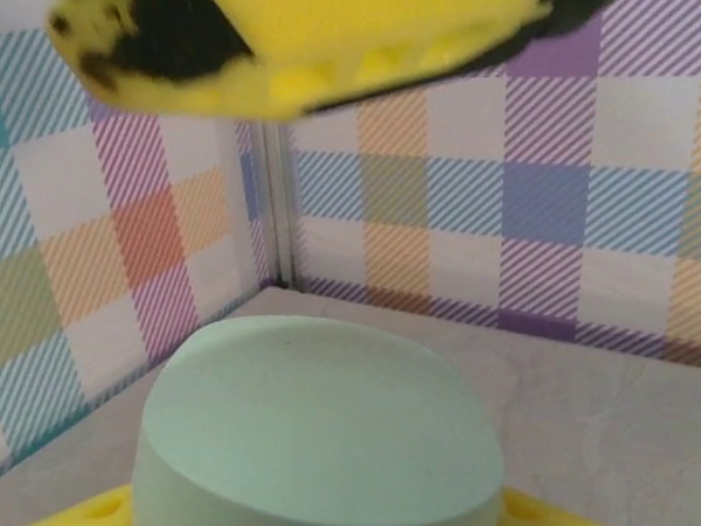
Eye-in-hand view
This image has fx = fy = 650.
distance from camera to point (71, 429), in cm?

roughly 57.9 centimeters

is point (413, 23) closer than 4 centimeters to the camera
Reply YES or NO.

NO

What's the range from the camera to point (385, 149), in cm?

roughly 77.5 centimeters

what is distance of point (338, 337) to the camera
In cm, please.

roughly 8.9 centimeters

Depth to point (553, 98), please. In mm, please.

roughly 667 millimeters

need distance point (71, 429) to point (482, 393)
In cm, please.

roughly 38.0 centimeters

